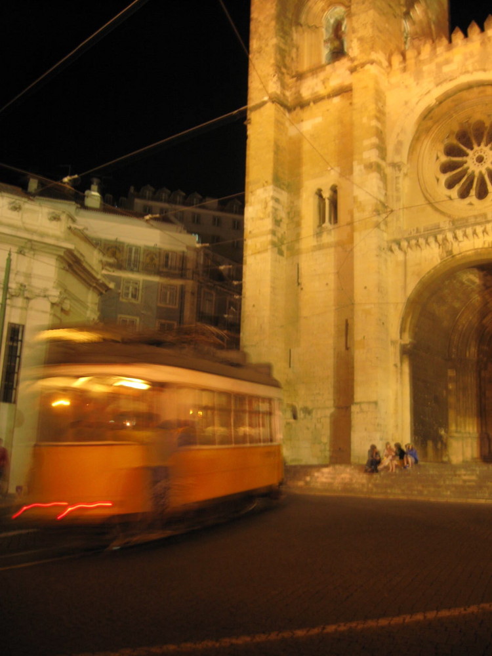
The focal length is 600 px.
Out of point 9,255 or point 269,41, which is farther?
point 269,41

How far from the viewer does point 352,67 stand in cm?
2244

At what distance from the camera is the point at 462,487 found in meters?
15.1

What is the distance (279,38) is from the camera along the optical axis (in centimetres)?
2483

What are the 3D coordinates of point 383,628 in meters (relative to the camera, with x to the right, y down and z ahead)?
(1.04, 2.27, 4.57)

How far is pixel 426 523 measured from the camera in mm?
10117

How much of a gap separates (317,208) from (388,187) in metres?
2.93

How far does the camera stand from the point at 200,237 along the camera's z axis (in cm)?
5219

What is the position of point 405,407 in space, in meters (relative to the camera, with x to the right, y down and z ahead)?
(5.32, 2.63, 20.12)

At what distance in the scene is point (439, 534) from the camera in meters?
8.94

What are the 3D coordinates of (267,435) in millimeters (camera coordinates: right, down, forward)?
(444, 2180, 12211)

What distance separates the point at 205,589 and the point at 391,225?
694 inches

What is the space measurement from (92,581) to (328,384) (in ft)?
53.7

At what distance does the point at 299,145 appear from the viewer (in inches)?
968

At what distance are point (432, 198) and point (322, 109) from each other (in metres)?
6.21

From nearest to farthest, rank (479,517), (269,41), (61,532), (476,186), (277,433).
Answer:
1. (61,532)
2. (479,517)
3. (277,433)
4. (476,186)
5. (269,41)

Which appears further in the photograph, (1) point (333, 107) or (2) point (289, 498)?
(1) point (333, 107)

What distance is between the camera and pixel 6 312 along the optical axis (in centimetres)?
1997

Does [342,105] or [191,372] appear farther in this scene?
[342,105]

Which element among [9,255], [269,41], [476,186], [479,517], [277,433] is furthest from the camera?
[269,41]

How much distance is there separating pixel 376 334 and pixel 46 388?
13.4 m

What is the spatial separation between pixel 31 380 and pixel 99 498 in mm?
2231

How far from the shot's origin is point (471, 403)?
21.9 m
